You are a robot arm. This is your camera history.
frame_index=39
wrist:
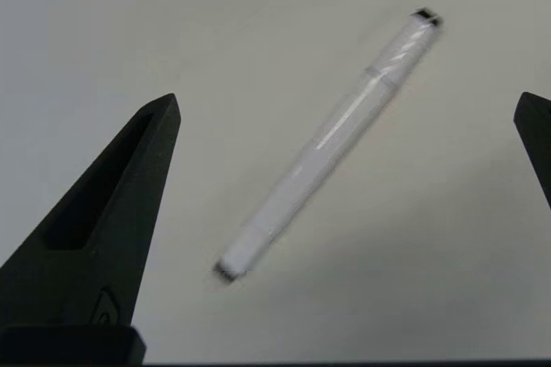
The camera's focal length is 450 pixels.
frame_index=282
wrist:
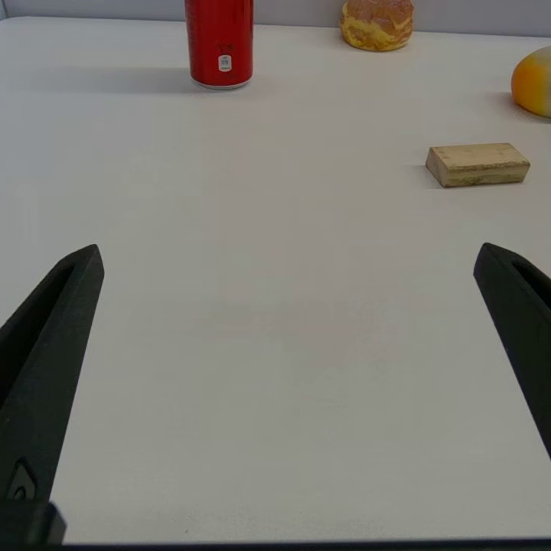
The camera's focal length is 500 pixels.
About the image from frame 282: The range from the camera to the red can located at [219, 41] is 41.0 centimetres.
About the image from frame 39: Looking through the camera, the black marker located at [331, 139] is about 21.6 centimetres away.
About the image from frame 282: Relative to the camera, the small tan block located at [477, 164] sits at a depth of 33.1 centimetres.
